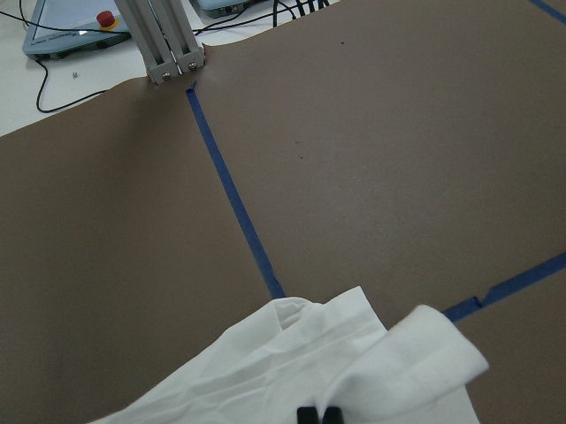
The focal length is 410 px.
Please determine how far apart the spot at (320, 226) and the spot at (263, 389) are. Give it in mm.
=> 131 mm.
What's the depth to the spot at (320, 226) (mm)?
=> 329 mm.
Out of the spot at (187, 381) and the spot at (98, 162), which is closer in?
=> The spot at (187, 381).
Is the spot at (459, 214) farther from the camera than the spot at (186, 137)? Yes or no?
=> No.
